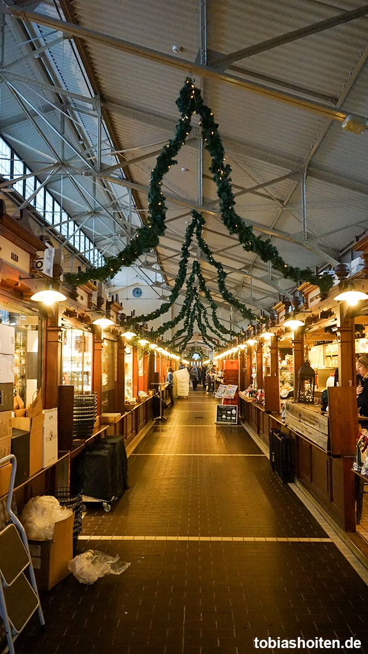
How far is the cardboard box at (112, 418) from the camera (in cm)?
689.1
